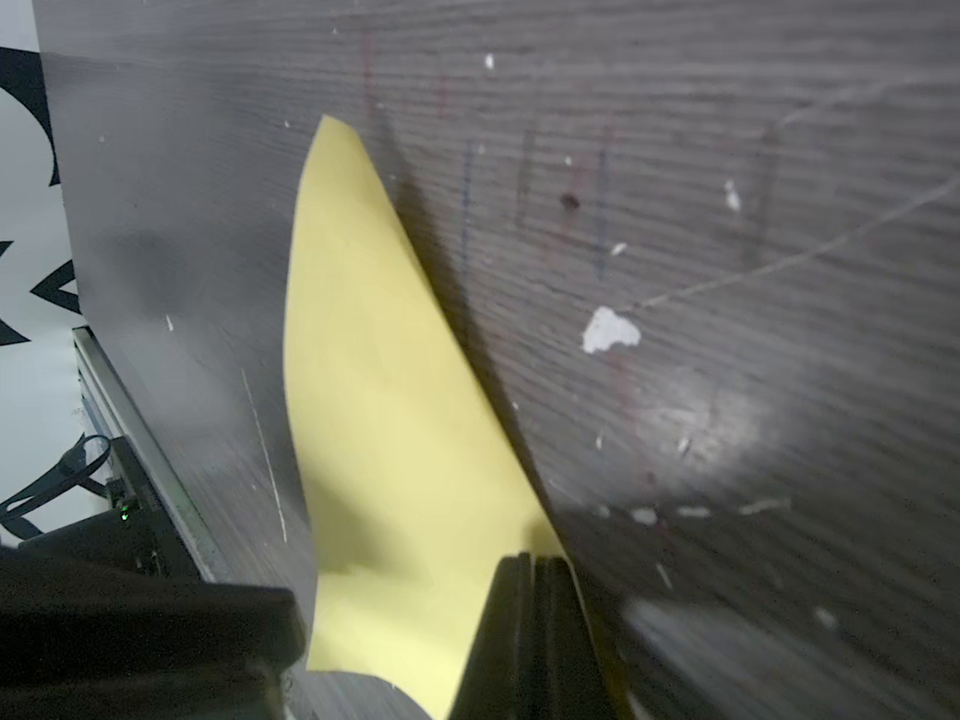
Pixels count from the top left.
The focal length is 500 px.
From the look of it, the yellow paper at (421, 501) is 115 millimeters from the camera.
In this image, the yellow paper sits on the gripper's left.
